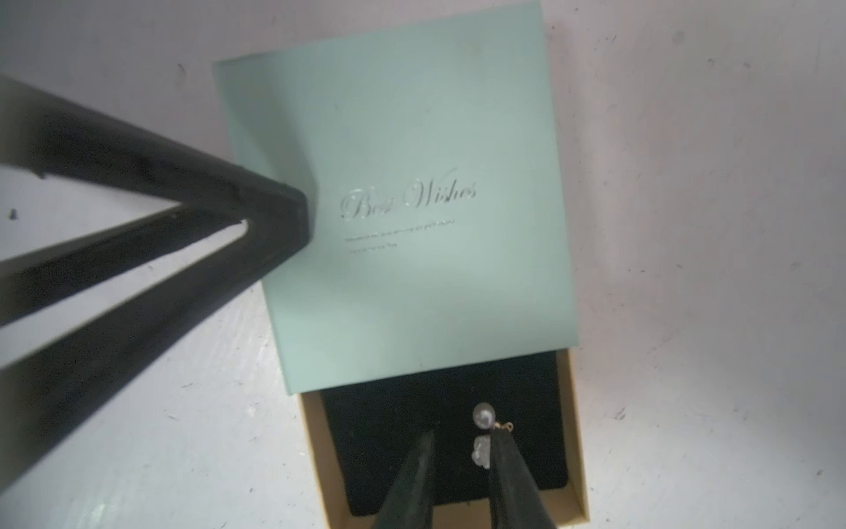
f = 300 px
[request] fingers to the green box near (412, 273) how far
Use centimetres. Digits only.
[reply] 5.0
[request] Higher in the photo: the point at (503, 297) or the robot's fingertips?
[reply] the point at (503, 297)
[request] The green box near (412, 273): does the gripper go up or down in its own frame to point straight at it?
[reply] up
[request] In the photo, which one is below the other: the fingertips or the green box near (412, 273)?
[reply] the fingertips
